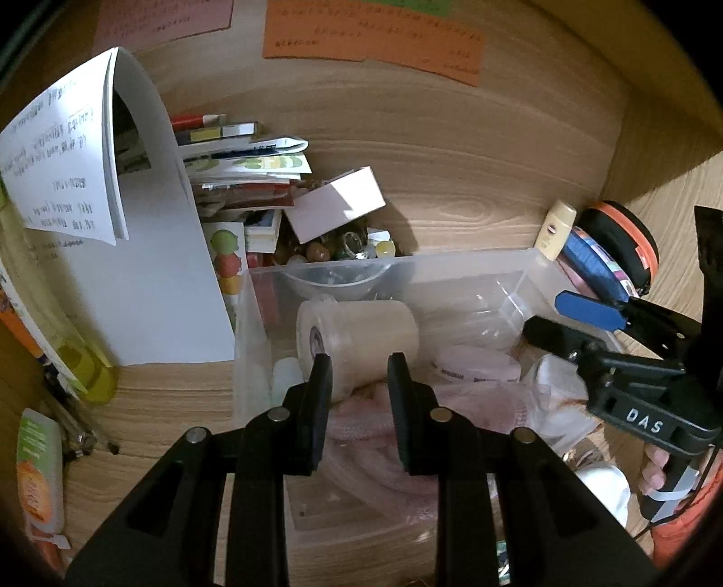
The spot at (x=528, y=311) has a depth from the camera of 243 mm.
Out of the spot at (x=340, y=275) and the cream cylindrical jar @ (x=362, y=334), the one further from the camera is the spot at (x=340, y=275).
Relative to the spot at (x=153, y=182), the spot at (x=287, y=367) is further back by 102 mm.
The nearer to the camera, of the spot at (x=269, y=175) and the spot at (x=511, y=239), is the spot at (x=269, y=175).
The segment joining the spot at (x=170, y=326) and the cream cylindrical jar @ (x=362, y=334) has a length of 138 mm.
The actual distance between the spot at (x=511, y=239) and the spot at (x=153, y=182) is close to 415 mm.
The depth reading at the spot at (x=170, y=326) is 165 mm.
